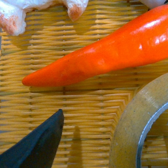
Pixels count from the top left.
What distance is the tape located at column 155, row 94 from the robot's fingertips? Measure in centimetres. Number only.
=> 3.6
